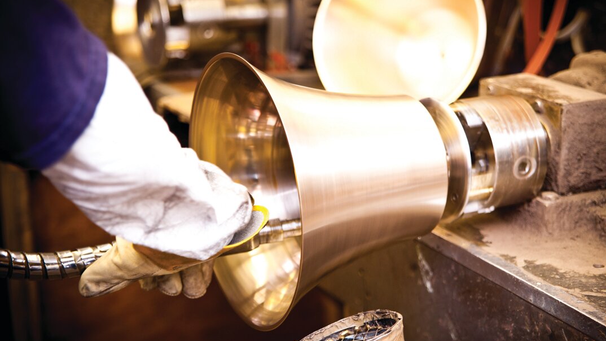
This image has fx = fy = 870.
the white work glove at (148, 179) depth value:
84.2 centimeters
